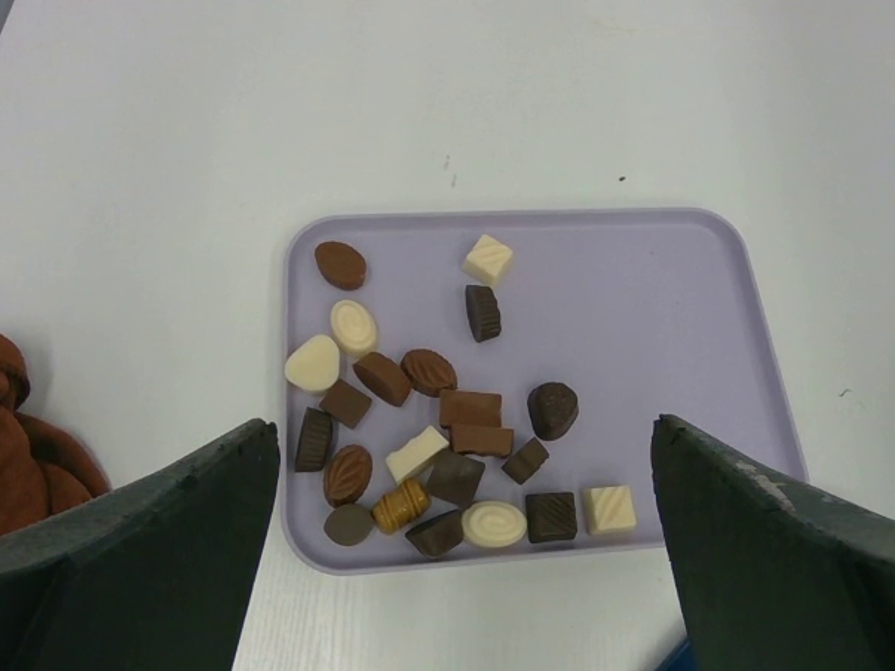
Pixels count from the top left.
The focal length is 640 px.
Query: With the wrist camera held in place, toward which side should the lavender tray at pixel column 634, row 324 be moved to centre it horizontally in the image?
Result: left
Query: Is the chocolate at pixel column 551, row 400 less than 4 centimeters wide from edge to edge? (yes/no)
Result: yes
